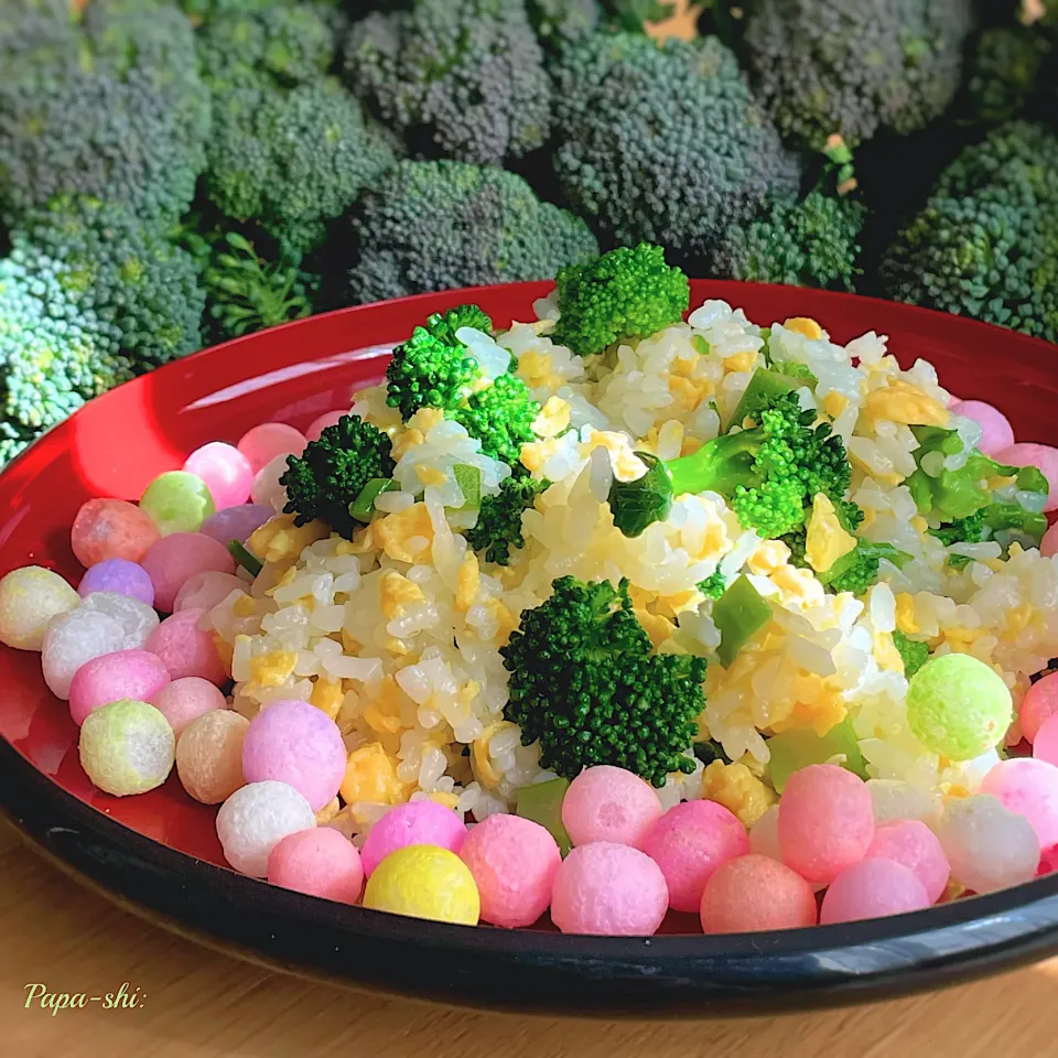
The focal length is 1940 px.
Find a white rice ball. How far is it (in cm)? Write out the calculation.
Position in the image: (260, 823)
Opposite edges: (225, 857), (294, 789)
Size in pixels = √((294 − 225)² + (857 − 789)²) = 97 px
Actual size ≈ 1.3 cm
Depth = focal length × actual size ÷ size in pixels = 1940 × 1.3 ÷ 97 = 26.0 cm
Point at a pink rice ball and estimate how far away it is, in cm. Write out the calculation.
Position in the image: (824, 821)
Opposite edges: (818, 881), (831, 764)
Size in pixels = √((831 − 818)² + (881 − 764)²) = 118 px
Actual size ≈ 1.5 cm
Depth = focal length × actual size ÷ size in pixels = 1940 × 1.5 ÷ 118 = 24.7 cm
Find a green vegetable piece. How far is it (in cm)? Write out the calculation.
Position in the image: (813, 752)
Opposite edges: (770, 759), (859, 745)
Size in pixels = √((859 − 770)² + (759 − 745)²) = 90 px
Actual size ≈ 1.2 cm
Depth = focal length × actual size ÷ size in pixels = 1940 × 1.2 ÷ 90 = 25.9 cm
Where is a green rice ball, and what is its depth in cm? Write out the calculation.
Position in the image: (959, 706)
Opposite edges: (917, 672), (1000, 742)
Size in pixels = √((1000 − 917)² + (742 − 672)²) = 109 px
Actual size ≈ 1.5 cm
Depth = focal length × actual size ÷ size in pixels = 1940 × 1.5 ÷ 109 = 26.7 cm
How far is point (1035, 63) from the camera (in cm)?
43.0
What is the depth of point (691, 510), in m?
0.28
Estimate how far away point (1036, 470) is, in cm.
31.7
